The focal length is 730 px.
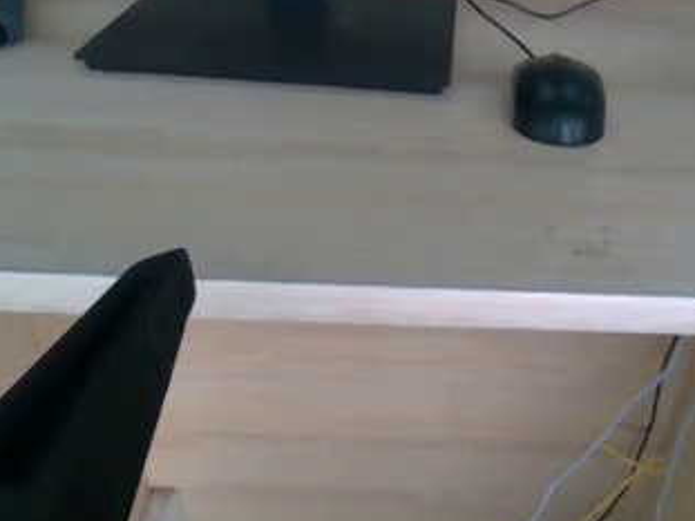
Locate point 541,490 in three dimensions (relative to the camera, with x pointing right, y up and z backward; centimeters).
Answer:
(28.1, -33.4, -101.5)

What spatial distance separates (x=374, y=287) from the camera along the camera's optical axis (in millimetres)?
260

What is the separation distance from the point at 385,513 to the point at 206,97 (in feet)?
2.65

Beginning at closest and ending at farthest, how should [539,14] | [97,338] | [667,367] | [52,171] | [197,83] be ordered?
[97,338] → [52,171] → [197,83] → [539,14] → [667,367]

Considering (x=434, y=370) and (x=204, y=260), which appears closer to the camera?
(x=204, y=260)

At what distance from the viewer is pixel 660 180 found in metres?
0.35

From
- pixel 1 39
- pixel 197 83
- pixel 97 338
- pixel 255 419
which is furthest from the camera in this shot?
pixel 255 419

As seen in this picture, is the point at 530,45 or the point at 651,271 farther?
the point at 530,45

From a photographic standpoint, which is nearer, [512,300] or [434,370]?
[512,300]

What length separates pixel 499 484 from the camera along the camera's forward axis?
40.03 inches

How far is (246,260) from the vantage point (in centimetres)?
27.4

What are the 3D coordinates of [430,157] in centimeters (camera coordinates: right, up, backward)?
(4.1, 5.0, -35.9)

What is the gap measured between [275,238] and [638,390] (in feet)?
2.43

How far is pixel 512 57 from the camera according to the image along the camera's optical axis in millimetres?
493

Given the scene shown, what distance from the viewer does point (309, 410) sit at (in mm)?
963

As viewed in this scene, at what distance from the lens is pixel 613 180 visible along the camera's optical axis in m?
0.34

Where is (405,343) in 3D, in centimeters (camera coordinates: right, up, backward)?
(7.2, -10.3, -89.3)

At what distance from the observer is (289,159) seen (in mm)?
354

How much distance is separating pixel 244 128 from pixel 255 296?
0.480 ft

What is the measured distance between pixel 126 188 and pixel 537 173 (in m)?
0.19

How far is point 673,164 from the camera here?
361 mm

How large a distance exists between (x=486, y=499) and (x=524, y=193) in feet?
2.66

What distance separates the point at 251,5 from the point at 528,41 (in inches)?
7.78
